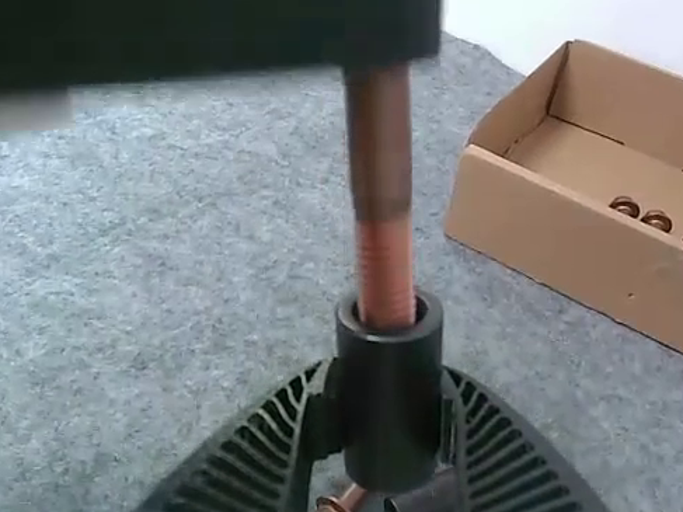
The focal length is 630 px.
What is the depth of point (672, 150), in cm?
48.9
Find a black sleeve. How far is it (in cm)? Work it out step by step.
Pixel: (389, 397)
Edges: (323, 391), (440, 394)
Size in pixels = √((440 - 323)² + (394 - 391)²) = 117 px
Physical size ≈ 2.2 cm
Distance = focal length × physical size / size in pixels = 630 × 2.2 / 117 = 11.8 cm
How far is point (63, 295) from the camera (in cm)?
32.4
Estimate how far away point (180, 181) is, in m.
0.393
